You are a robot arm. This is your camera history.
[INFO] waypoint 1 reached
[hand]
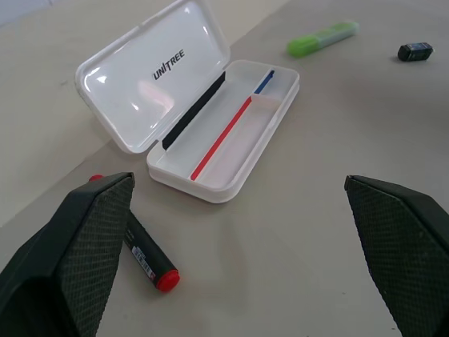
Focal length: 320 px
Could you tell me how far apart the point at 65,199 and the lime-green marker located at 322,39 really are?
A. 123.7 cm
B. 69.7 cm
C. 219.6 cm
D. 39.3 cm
D. 39.3 cm
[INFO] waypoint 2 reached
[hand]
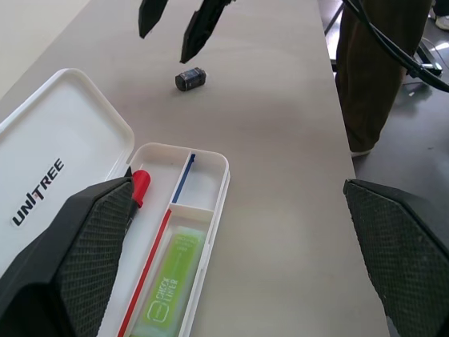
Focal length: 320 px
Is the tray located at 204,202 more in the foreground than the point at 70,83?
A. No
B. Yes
A. No
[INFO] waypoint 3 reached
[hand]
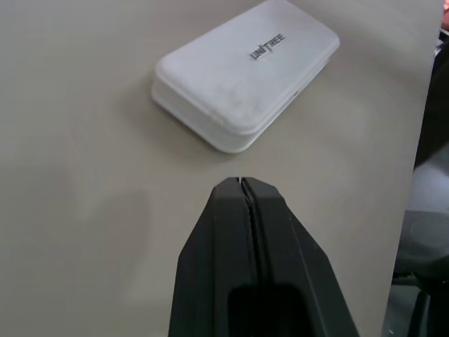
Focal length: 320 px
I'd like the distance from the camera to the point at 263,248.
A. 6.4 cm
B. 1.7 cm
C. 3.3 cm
A. 6.4 cm
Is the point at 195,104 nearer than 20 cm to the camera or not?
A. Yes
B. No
A. Yes
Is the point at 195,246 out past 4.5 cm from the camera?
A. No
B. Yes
B. Yes
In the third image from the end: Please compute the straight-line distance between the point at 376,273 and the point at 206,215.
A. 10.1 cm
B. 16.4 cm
B. 16.4 cm
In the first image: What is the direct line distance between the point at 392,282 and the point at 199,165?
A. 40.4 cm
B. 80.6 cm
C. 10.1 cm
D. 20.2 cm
D. 20.2 cm
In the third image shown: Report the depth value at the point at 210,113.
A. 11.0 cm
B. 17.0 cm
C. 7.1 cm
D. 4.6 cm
B. 17.0 cm
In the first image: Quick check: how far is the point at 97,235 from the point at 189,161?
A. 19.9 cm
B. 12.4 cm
A. 19.9 cm
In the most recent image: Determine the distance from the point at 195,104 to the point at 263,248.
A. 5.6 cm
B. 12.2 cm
B. 12.2 cm
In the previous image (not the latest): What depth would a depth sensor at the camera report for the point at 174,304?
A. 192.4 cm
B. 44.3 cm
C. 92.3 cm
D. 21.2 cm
D. 21.2 cm
